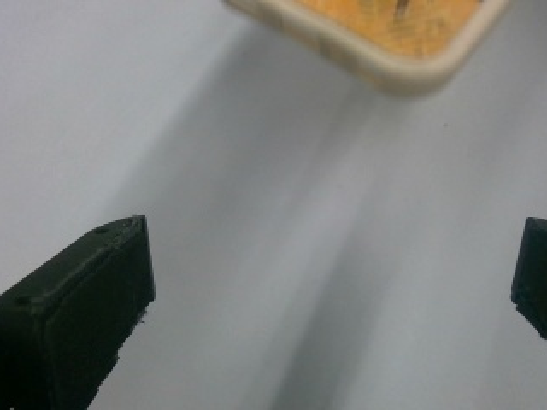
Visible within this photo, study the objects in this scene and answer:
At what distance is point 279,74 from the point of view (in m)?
0.23

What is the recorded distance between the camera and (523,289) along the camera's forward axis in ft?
0.24

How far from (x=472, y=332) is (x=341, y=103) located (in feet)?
0.46

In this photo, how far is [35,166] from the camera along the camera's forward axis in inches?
8.14

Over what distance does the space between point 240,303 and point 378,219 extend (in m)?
0.08

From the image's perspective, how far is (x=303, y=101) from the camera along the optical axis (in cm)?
21.6

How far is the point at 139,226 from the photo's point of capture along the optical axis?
3.36 inches

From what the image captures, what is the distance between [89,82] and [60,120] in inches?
1.14

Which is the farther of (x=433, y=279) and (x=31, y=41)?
(x=31, y=41)

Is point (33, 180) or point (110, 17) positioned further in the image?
point (110, 17)

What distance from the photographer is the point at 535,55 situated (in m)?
0.22

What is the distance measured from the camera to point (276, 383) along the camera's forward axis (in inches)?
6.28

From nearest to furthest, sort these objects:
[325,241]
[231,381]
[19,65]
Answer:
1. [231,381]
2. [325,241]
3. [19,65]

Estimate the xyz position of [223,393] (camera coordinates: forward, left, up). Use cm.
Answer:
(15.8, 2.1, -8.0)

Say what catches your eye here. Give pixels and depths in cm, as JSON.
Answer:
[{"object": "case", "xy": [414, 72], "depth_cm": 9.0}]

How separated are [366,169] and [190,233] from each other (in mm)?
98

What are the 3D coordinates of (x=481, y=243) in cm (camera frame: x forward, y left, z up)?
(17.9, -10.5, -1.9)

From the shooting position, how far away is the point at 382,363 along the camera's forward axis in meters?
0.16
